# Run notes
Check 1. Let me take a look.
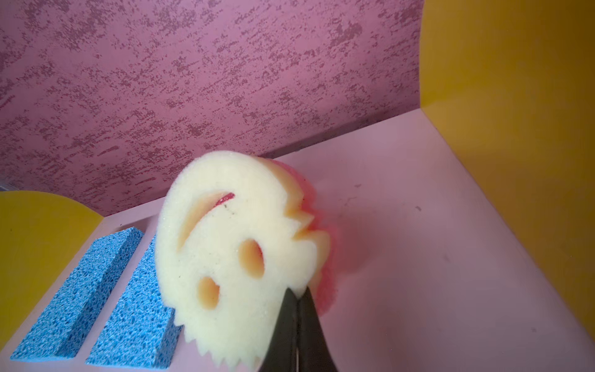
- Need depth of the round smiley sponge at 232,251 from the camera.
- I'd estimate 4.0 in.
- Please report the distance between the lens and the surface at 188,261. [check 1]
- Maybe 4.5 in.
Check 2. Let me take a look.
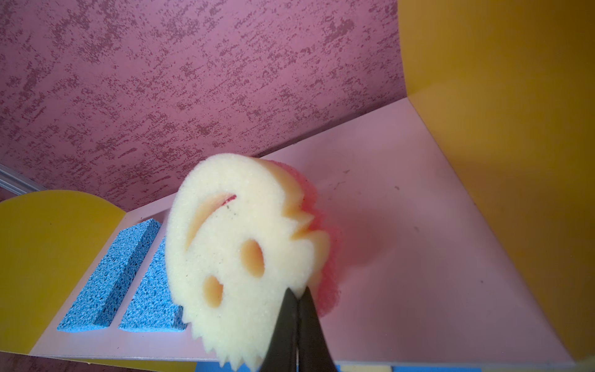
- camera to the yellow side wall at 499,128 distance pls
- Somewhere near 3.3 in.
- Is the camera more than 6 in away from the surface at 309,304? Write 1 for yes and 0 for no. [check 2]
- 0
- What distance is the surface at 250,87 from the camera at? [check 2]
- About 13.5 in.
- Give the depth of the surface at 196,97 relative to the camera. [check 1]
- Somewhere near 13.1 in.
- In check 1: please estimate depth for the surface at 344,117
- Its depth is about 13.8 in.
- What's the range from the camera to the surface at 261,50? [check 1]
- I'd say 11.3 in.
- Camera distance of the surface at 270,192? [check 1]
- It's roughly 3.7 in from the lens.
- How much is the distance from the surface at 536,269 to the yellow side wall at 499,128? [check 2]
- About 2.2 in, straight-line.
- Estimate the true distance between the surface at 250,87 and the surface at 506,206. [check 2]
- Estimated: 13.3 in.
